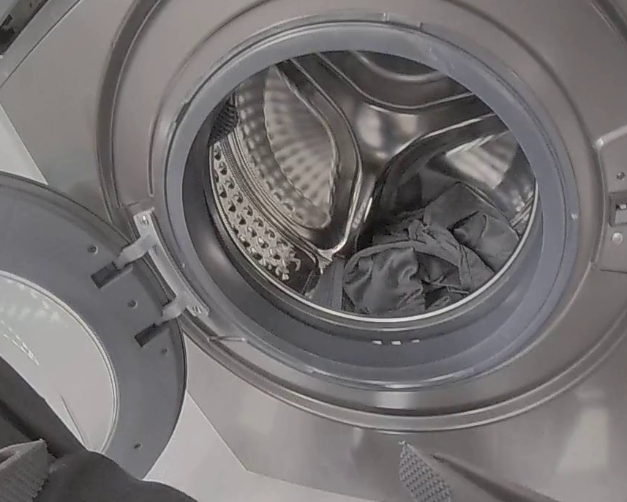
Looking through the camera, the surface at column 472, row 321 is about 36 cm away.
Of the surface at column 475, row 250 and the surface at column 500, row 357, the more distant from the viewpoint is the surface at column 475, row 250.
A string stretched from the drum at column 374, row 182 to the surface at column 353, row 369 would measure 30 cm.
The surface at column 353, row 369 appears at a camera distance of 38 cm.
